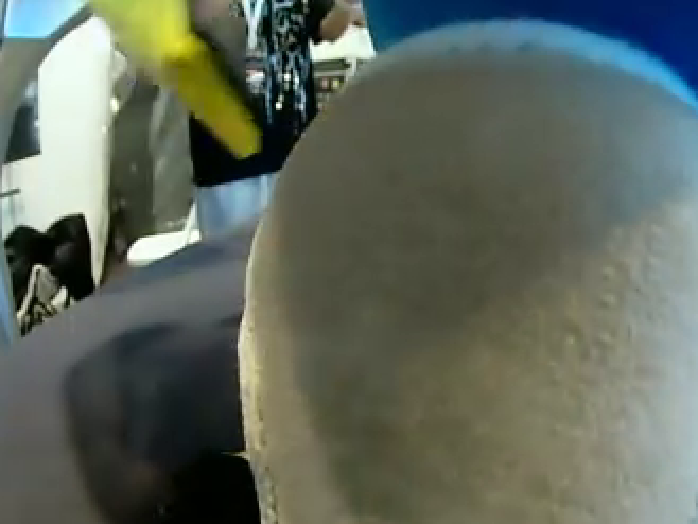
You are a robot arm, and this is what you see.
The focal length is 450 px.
### So how far away from us is the spot at pixel x=234, y=423 in this picture in cm?
approximately 18.3 cm

### What's the camera depth reading for the spot at pixel x=117, y=321 in cm?
approximately 29.7 cm

### Between the spot at pixel x=117, y=321 and the spot at pixel x=529, y=308, what's the distance in cm?
approximately 32.0 cm

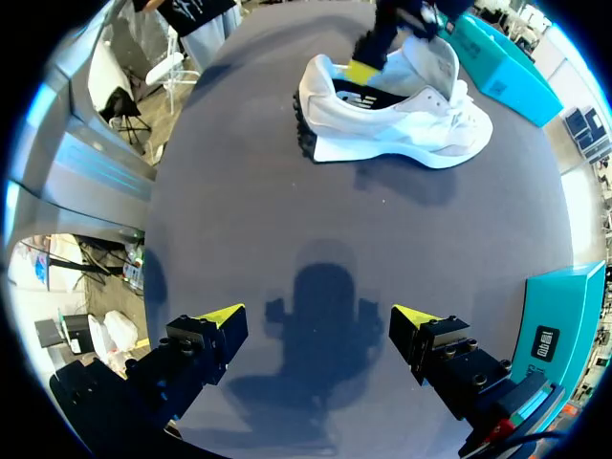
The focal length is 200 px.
### So how far away from us is the spot at pixel x=239, y=245 in this picture in cm?
approximately 22.9 cm

### What's the camera depth reading for the spot at pixel x=338, y=132 in cm?
approximately 19.1 cm

### Between the spot at pixel x=239, y=245 and the spot at pixel x=252, y=190, what's the distance in cm?
approximately 7.0 cm

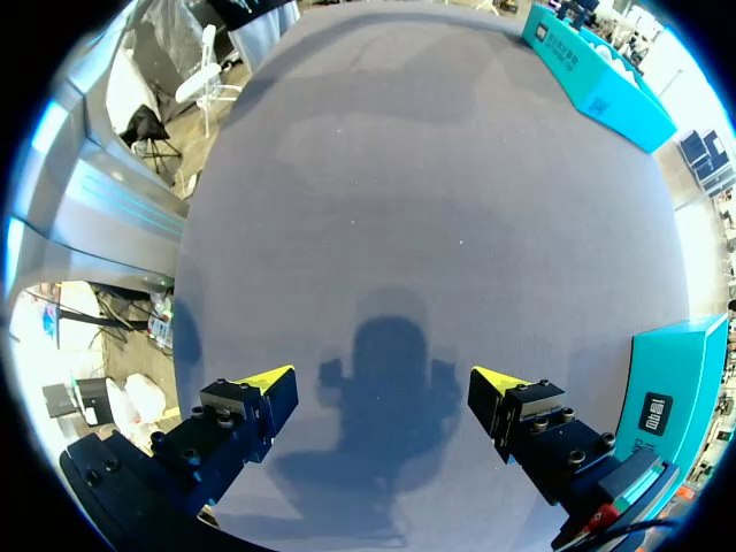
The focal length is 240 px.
### So how far away from us is the spot at pixel x=424, y=282 in this picture in cm?
approximately 22.6 cm

### What's the camera depth reading for the spot at pixel x=283, y=253 in cm?
approximately 23.7 cm

### Between the spot at pixel x=293, y=193 and the spot at pixel x=283, y=253, what's the distance in cm?
approximately 7.1 cm

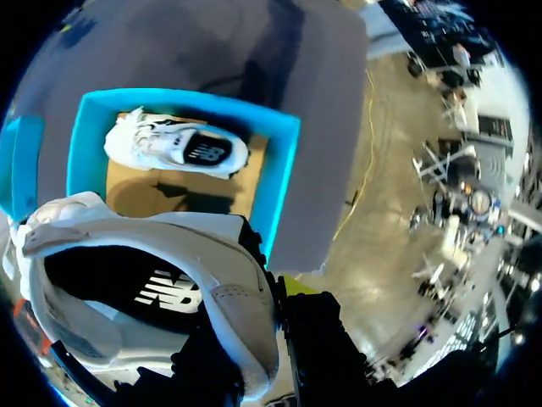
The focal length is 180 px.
### So how far away from us is the spot at pixel x=142, y=186 in this picture in cm?
approximately 30.7 cm

### What's the camera depth reading for the spot at pixel x=413, y=286 in cm?
approximately 243.8 cm

### Between the spot at pixel x=413, y=286 and the spot at pixel x=142, y=186, what's the distance in cm?
approximately 411.6 cm

